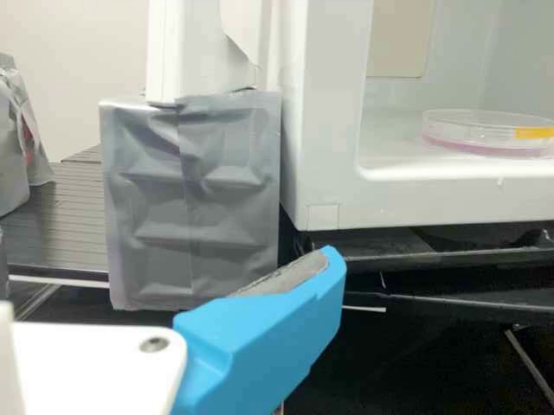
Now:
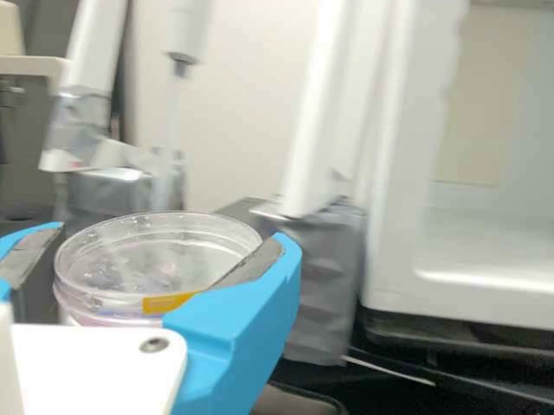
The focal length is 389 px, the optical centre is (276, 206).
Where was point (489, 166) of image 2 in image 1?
[408, 52]
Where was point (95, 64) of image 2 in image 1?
out of view
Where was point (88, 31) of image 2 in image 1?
out of view
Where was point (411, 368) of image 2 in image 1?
[361, 296]
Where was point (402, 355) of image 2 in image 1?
[347, 282]
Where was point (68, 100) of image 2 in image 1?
out of view
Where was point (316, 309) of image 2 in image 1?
[230, 244]
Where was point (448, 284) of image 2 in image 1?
[398, 183]
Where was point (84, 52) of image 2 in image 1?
out of view
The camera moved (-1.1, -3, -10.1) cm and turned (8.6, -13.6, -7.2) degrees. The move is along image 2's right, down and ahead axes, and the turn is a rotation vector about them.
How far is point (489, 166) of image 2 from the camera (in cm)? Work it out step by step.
In image 1: (408, 52)
Lens distortion: small
Corrected for the turn = (408, 52) rotated by (-8.6, 13.6, 7.2) degrees = (530, 127)
Shift in x = 530 - 489 = 41 px
Pixels from centre = 530 - 276 = 254 px
Depth = (focal length · move right - pixels from centre · move ahead) / shift = (389 · (-1.1) - 254 · (-10.1)) / 41 = (-427.9 - (-2565.4)) / 41 = 2137.5 / 41 = 52.1 cm
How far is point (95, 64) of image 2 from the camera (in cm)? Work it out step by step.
In image 1: out of view, so can't triangulate
Depth ≈ 41.5 cm
